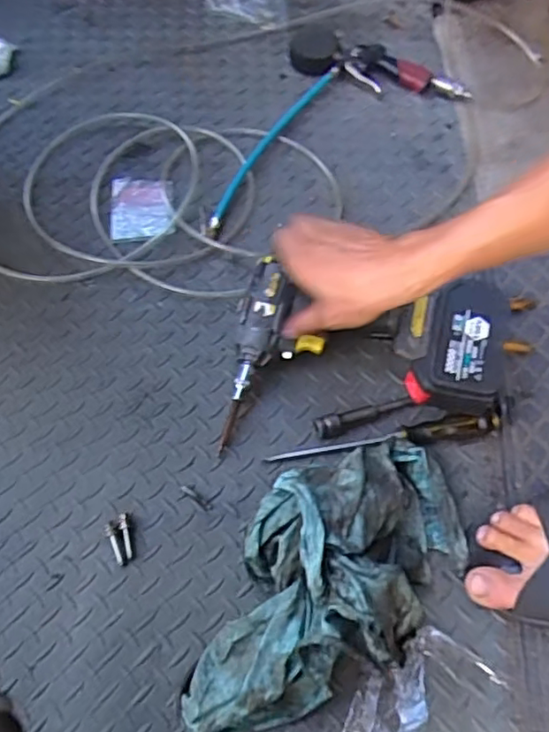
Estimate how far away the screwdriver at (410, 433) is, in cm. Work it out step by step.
Edge pixels: (266, 457), (498, 428)
Real size parallel to the image plane ≈ 24.4 cm
Apparent size = √((498 − 266)² + (457 − 428)²) = 234 px
Focal length ≈ 590 px
Depth = focal length × real size / apparent size = 590 × 24.4 / 234 = 61.5 cm
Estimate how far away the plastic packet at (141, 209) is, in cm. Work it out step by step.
Edge pixels: (130, 177), (130, 241)
Real size parallel to the image plane ≈ 8.5 cm
Apparent size = 241 − 177 = 64 px
Depth = focal length × real size / apparent size = 590 × 8.5 / 64 = 78.4 cm
